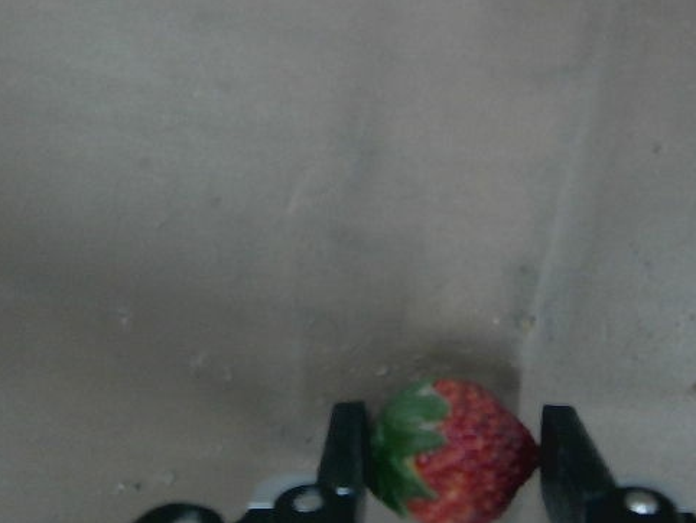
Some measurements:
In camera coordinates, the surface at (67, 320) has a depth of 0.149 m.
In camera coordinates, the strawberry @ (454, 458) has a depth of 0.135 m.
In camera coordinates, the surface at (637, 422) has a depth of 0.158 m.
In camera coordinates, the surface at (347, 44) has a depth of 0.134 m.
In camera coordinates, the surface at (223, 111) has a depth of 0.137 m.
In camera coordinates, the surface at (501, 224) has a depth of 0.144 m.
